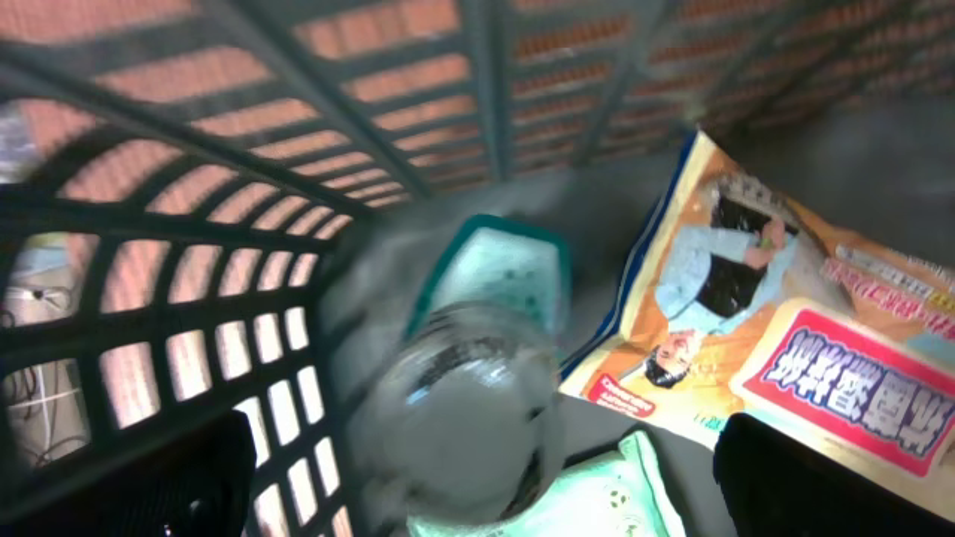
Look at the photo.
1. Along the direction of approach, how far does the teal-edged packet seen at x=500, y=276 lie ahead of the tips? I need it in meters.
0.028 meters
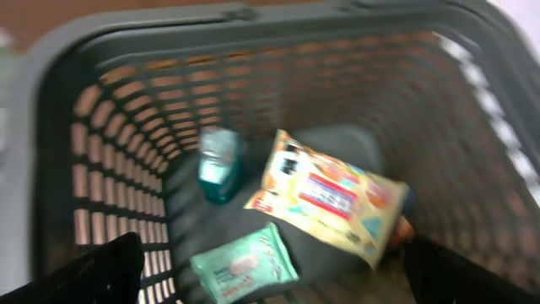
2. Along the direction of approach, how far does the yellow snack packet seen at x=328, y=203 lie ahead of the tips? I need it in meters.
0.254 meters
